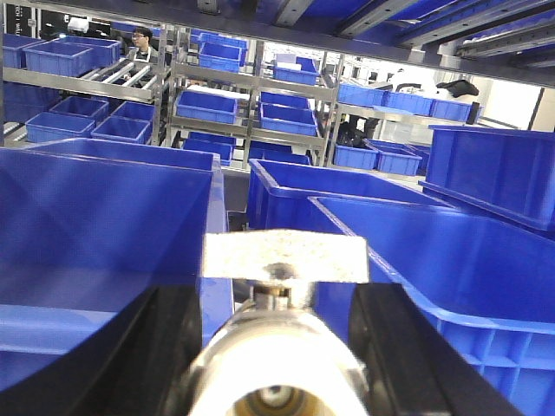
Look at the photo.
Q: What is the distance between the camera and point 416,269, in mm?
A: I'd say 726 mm.
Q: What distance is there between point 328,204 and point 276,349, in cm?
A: Best guess: 60.4 cm.
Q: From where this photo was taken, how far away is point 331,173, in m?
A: I'd estimate 1.134 m.
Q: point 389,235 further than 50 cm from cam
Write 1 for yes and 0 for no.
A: 1
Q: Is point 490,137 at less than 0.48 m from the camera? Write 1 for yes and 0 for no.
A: 0
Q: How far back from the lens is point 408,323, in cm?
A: Close to 9.0 cm.
